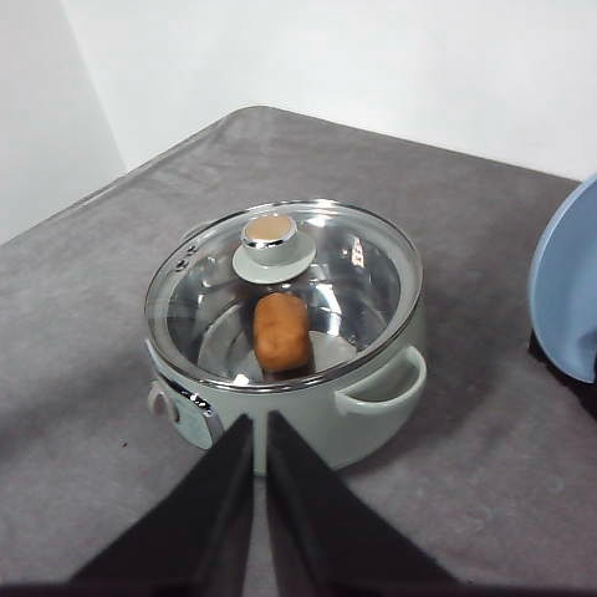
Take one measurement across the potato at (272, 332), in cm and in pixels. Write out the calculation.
True size ≈ 5.0 cm
Edge pixels: (252, 335), (308, 329)
Size in the image = √((308 - 252)² + (335 - 329)²) = 56 px
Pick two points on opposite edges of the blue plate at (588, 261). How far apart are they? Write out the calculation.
True size ≈ 17.0 cm
Edge pixels: (587, 180), (587, 381)
Size in the image = 381 - 180 = 201 px
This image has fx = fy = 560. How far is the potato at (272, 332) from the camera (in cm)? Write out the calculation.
Depth = focal length × true size / size in the image = 560 × 5.0 / 56 = 50.0 cm
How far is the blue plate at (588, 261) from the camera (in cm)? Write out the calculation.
Depth = focal length × true size / size in the image = 560 × 17.0 / 201 = 47.4 cm
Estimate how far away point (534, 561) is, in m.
0.412
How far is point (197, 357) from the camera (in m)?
0.543
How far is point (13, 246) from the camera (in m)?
0.884
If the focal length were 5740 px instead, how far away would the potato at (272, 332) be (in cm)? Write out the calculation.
Depth = focal length × true size / size in the image = 5740 × 5.0 / 56 = 512.5 cm
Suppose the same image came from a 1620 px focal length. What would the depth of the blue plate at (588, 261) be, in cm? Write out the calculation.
Depth = focal length × true size / size in the image = 1620 × 17.0 / 201 = 137.0 cm
